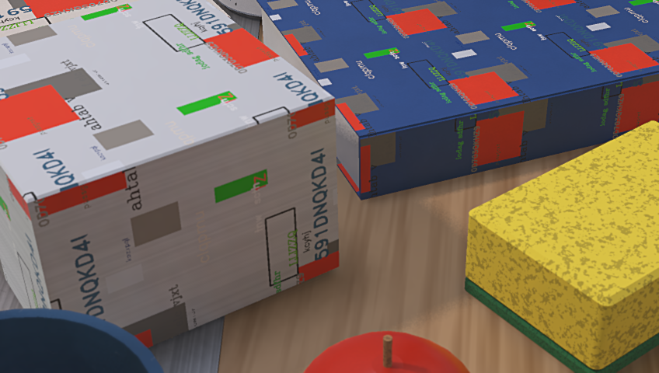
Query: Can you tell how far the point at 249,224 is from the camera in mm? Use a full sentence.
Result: Relative to the camera, the point at 249,224 sits at a depth of 383 millimeters.
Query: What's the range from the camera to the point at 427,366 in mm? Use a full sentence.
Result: Seen from the camera, the point at 427,366 lies at a depth of 300 millimeters.
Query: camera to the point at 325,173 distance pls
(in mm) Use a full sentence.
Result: The camera is separated from the point at 325,173 by 392 millimeters.
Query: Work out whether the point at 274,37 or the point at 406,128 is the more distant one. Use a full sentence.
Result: Checking the point at 274,37 against the point at 406,128, the farther from the camera turns out to be the point at 274,37.
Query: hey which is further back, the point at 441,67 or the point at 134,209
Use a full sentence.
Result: As for the point at 441,67 and the point at 134,209, the farther away is the point at 441,67.
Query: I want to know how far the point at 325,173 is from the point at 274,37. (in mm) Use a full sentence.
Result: The direct distance between the point at 325,173 and the point at 274,37 works out to 175 millimeters.
